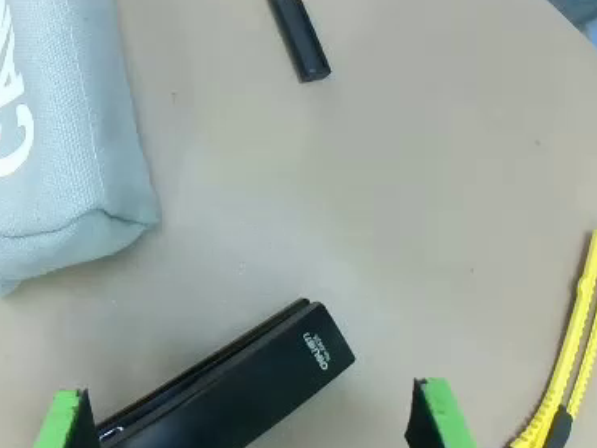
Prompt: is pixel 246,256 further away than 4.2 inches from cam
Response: Yes

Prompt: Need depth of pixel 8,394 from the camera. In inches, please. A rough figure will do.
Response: 9 inches

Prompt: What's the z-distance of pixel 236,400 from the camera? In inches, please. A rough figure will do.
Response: 8 inches

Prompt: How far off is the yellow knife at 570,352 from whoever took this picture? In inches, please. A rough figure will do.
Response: 11 inches

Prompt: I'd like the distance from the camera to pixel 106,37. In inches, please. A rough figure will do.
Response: 8 inches

